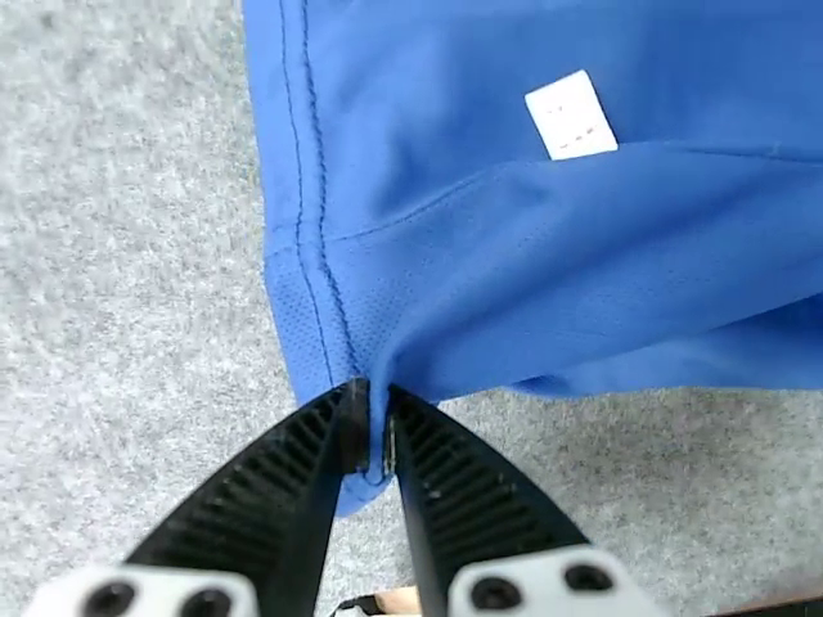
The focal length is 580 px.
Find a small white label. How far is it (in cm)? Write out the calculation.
Position in the image: (571, 117)
Edges: (554, 82), (585, 156)
Size in pixels = sqrt((585 - 554)**2 + (156 - 82)**2) = 80 px
True size ~ 2.1 cm
Distance from the camera = focal length * true size / size in pixels = 580 * 2.1 / 80 = 15.2 cm
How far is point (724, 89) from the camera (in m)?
0.157
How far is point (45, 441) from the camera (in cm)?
21.5
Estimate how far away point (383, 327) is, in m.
0.162
